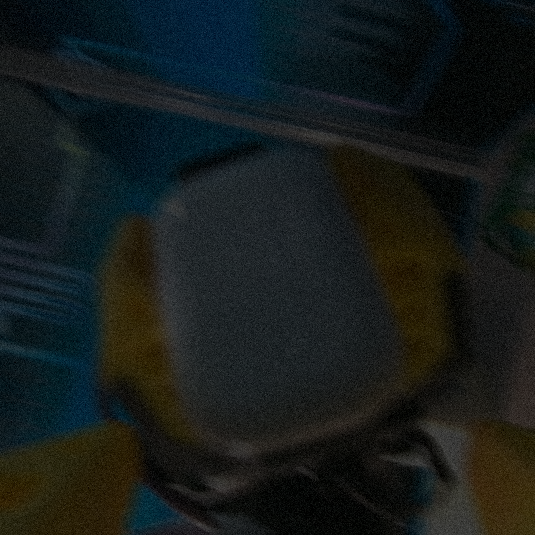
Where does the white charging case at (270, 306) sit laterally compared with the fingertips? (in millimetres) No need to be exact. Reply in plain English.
The TCP must translate sideways to align with the white charging case at (270, 306), by 6mm to the left.

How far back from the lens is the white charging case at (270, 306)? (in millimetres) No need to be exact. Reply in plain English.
Relative to the camera, the white charging case at (270, 306) sits at a depth of 83mm.

